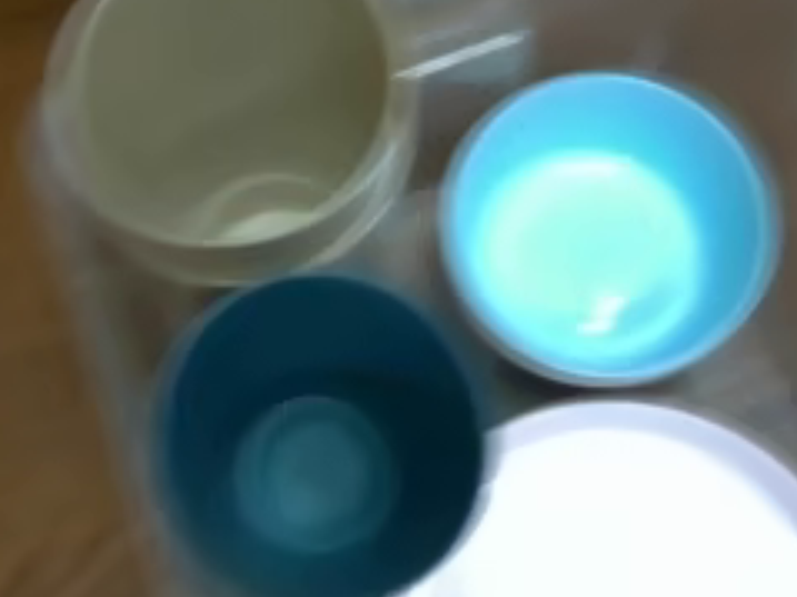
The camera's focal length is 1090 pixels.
- the separate blue cup at <611, 201> - width: 4.8 inches
- the white cup at <225, 85> vs the separate blue cup at <611, 201> farther: the separate blue cup
- the white cup at <225, 85> / the separate blue cup at <611, 201> distance: 7.1 inches
